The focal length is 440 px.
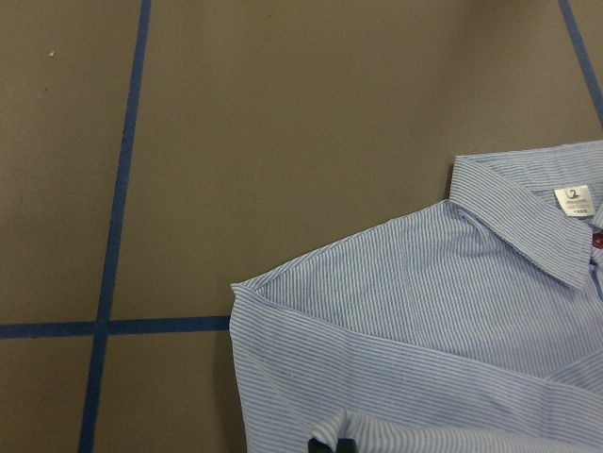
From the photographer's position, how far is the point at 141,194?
32.4 centimetres

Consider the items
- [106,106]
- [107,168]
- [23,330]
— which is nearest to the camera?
[23,330]

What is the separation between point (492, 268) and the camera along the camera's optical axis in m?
0.29

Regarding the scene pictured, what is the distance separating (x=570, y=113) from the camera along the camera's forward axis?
0.34 m

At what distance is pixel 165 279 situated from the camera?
0.980 feet

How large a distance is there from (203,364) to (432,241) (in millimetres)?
171

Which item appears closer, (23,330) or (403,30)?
(23,330)

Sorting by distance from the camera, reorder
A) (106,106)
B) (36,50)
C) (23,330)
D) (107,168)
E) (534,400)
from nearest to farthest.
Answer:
(534,400) → (23,330) → (107,168) → (106,106) → (36,50)

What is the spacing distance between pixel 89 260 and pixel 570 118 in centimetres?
37.2

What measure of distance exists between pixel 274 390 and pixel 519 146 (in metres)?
0.25

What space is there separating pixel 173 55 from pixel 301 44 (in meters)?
0.11

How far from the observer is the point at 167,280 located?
0.979 ft

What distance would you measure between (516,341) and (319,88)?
0.23 metres

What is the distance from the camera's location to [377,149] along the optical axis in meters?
0.33

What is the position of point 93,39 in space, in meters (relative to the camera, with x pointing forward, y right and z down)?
(0.384, -0.183, -0.167)

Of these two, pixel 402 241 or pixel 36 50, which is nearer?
pixel 402 241

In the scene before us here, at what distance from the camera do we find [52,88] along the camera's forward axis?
0.36 meters

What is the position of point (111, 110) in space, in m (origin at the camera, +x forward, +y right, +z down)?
(0.353, -0.154, -0.095)

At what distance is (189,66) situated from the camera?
14.50 inches

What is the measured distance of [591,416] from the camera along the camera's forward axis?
0.26 meters

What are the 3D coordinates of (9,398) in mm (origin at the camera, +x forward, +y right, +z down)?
(273, -183, 106)

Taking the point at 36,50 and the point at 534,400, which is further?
the point at 36,50

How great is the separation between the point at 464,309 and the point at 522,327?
3.7 cm
